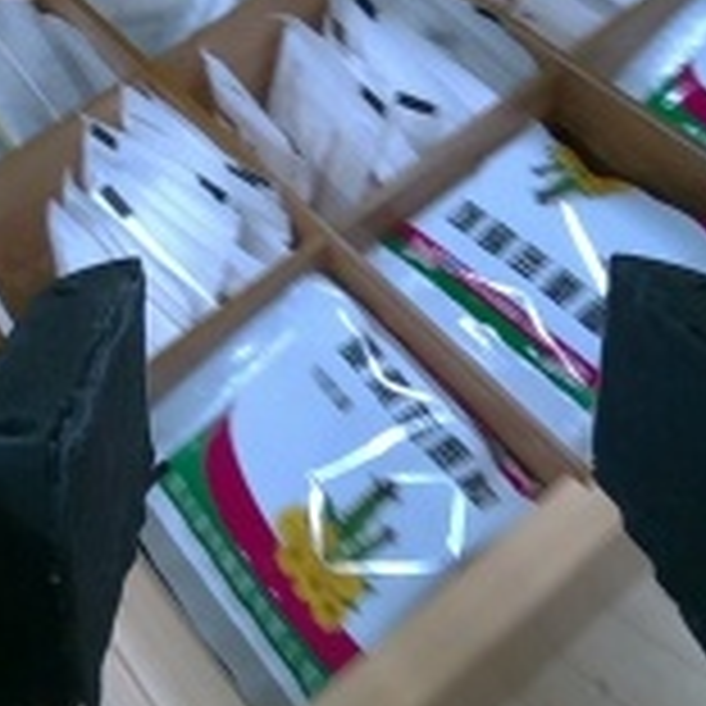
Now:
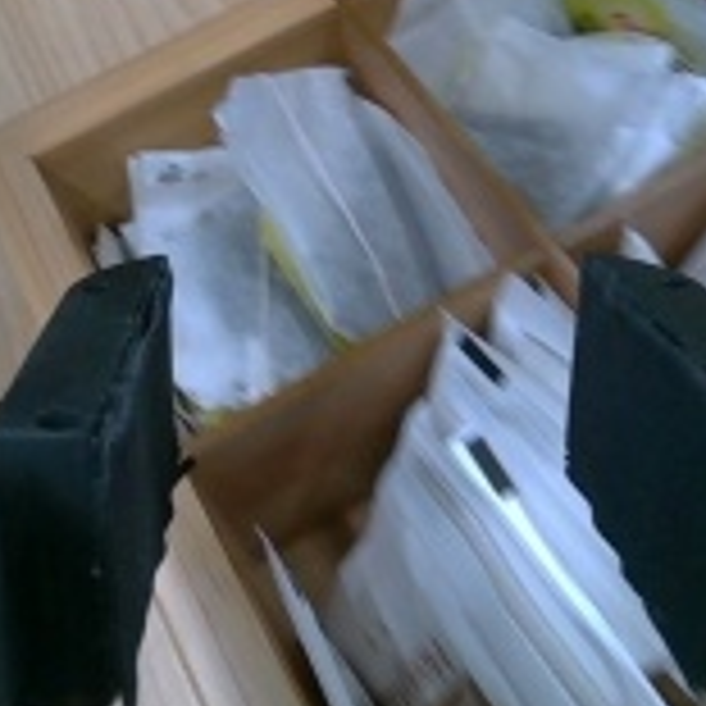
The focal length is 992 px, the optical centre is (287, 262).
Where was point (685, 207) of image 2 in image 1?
[254, 42]
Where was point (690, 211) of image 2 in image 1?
[259, 46]
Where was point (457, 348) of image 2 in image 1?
[91, 135]
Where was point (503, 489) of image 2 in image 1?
[123, 211]
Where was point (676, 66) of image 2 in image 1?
out of view
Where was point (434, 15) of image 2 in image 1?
out of view
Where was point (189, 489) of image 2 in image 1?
out of view
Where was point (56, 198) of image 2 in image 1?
out of view
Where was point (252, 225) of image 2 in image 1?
out of view
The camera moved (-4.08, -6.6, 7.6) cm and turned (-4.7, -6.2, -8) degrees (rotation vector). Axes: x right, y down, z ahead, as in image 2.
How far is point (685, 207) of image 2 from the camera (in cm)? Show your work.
Match in image 1: (254, 42)
Lens distortion: small
Corrected for the turn = (254, 42) rotated by (4.7, 6.2, 8) degrees = (399, -41)
Shift in x = 399 − 685 = -286 px
Pixels from centre = 399 − 287 = 112 px
Depth = (focal length × move right − pixels from centre × move ahead) / shift = (992 × (-4.08) − 112 × 7.6) / (-286) = (-4047.36 − 851.2) / (-286) = -4898.56 / (-286) = 17.1 cm
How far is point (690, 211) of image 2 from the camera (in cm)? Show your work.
Match in image 1: (259, 46)
Lens distortion: small
Corrected for the turn = (259, 46) rotated by (4.7, 6.2, 8) degrees = (404, -36)
Shift in x = 404 − 690 = -286 px
Pixels from centre = 404 − 287 = 117 px
Depth = (focal length × move right − pixels from centre × move ahead) / shift = (992 × (-4.08) − 117 × 7.6) / (-286) = (-4047.36 − 889.2) / (-286) = -4936.56 / (-286) = 17.3 cm
